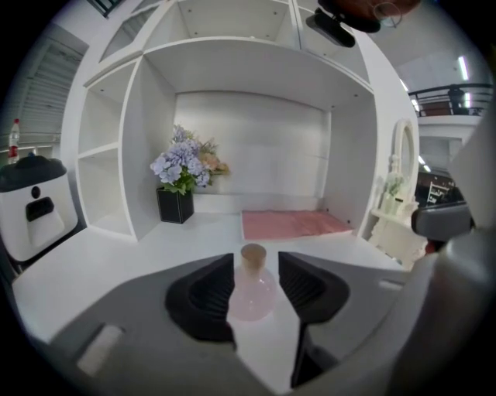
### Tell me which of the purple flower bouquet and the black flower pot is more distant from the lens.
The black flower pot

